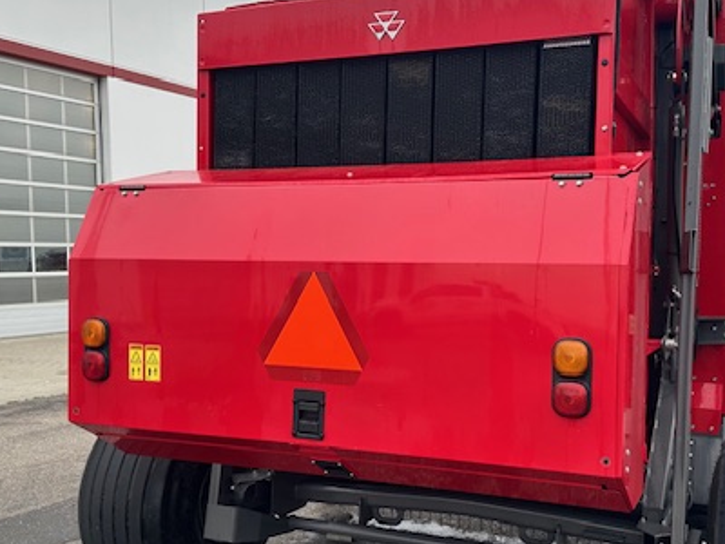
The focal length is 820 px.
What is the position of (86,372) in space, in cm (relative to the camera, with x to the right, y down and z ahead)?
(-91, 33, 279)

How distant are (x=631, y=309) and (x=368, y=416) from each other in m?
0.81

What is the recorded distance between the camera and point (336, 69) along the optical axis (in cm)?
301

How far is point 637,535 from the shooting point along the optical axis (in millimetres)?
2520

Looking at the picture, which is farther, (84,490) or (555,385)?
(84,490)

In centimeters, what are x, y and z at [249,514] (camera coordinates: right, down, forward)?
(-43, 92, 314)

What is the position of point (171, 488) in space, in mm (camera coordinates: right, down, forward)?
(-770, 879, 3383)

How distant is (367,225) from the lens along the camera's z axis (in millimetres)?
2421

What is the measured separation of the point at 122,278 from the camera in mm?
2722

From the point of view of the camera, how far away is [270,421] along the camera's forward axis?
8.26 feet

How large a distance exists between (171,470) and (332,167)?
144 cm

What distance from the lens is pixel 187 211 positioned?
2697 millimetres

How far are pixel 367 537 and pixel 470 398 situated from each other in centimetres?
99

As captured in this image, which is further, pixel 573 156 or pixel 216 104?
pixel 216 104

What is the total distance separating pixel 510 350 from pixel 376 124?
1.10 meters

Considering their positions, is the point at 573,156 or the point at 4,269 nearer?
the point at 573,156

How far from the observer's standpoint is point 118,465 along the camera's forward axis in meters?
3.44

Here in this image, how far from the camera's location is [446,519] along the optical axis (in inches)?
137

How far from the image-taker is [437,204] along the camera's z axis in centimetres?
235

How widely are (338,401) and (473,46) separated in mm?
1254

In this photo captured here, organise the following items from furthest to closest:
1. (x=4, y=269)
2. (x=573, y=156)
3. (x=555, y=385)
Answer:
(x=4, y=269) > (x=573, y=156) > (x=555, y=385)

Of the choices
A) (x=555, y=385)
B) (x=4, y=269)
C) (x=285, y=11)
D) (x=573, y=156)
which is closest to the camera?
(x=555, y=385)

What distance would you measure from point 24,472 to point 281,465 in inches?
156
